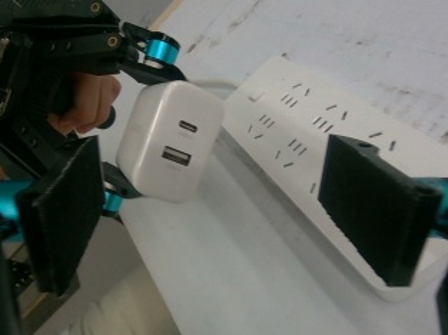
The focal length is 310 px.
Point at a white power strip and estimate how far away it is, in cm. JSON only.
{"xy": [286, 108], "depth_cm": 26.3}
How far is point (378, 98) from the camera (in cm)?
25.0
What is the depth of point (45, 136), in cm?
16.4
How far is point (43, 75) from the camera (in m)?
0.173
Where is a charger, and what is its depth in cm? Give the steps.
Position in the image: (175, 119)
Endpoints: (146, 195), (190, 83)
Apparent size = √((190 − 146)² + (195 − 83)²) = 120 px
Actual size ≈ 5.5 cm
Distance = focal length × actual size ÷ apparent size = 310 × 5.5 ÷ 120 = 14.2 cm
